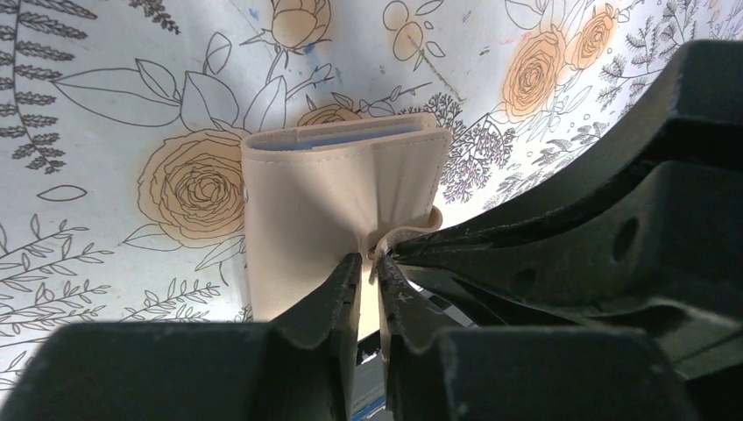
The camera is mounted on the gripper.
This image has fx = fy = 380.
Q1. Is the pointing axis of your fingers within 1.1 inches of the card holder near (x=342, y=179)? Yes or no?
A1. no

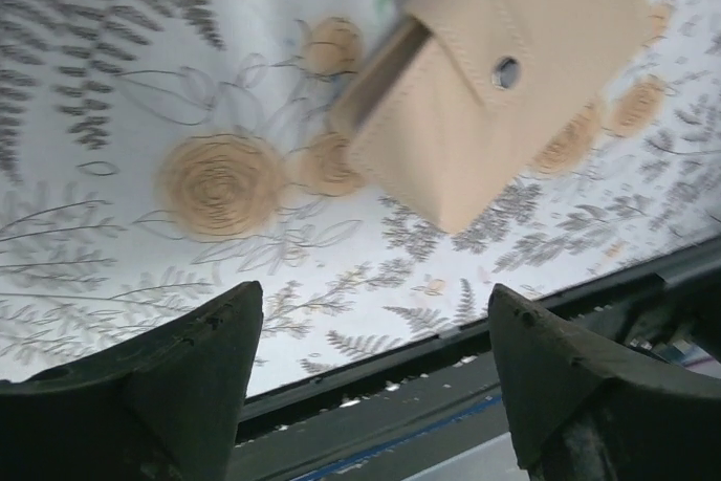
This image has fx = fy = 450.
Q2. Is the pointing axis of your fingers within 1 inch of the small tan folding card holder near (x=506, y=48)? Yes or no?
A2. no

